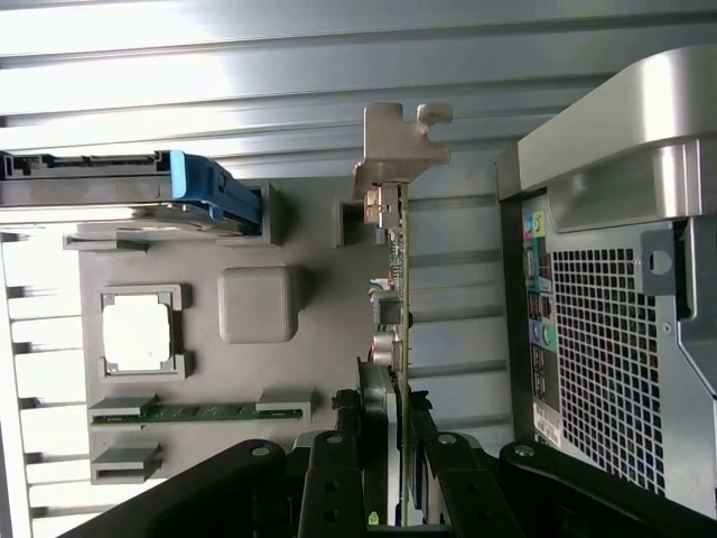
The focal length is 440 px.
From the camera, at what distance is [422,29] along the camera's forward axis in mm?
309

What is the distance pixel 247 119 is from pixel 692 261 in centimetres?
27.2

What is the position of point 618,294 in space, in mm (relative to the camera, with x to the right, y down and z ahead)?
(117, 9, 196)

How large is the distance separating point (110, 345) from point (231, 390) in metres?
0.085

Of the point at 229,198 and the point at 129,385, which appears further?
the point at 129,385

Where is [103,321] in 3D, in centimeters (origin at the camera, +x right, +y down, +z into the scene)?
(-17.4, 3.2, 30.0)

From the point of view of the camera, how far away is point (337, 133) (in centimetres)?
31.1

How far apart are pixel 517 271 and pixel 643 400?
124mm

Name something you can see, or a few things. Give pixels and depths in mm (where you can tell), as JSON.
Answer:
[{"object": "gpu", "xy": [394, 280]}, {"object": "holder tray", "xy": [313, 346], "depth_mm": 309}]

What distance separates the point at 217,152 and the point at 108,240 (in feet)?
0.315

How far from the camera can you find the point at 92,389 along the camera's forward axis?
0.306 meters

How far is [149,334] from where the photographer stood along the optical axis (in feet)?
0.955

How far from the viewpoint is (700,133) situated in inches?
5.76

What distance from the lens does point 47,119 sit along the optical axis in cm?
31.1

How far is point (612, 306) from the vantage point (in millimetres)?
202

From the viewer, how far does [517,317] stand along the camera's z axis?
0.298m

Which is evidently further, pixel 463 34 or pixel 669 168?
pixel 463 34

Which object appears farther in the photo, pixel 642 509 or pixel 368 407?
pixel 368 407
